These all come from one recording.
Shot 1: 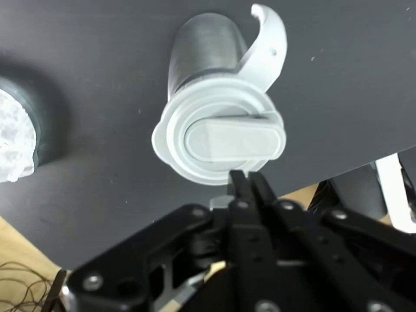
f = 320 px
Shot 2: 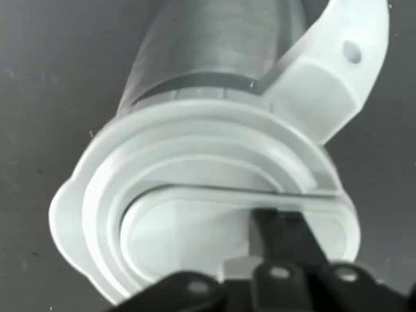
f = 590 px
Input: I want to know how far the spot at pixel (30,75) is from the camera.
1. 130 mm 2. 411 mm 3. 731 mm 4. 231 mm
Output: 2.
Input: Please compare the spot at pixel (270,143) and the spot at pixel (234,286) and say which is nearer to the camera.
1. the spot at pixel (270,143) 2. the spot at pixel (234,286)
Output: 2.
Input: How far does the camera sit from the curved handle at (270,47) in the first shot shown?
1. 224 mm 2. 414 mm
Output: 1.
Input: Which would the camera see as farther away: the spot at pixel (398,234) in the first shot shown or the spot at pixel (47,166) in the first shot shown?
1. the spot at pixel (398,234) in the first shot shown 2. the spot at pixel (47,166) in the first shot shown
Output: 2.
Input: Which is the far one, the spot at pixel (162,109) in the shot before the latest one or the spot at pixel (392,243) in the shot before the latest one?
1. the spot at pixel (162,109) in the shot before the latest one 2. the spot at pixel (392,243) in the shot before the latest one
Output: 1.
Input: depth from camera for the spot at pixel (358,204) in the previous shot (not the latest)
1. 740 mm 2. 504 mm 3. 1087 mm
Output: 1.
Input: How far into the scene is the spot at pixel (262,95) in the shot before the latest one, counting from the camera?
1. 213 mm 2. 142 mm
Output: 1.
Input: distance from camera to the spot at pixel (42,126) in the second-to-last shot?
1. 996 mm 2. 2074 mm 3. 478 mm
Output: 3.
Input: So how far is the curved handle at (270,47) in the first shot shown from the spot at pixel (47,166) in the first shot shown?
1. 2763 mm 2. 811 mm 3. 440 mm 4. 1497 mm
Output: 3.
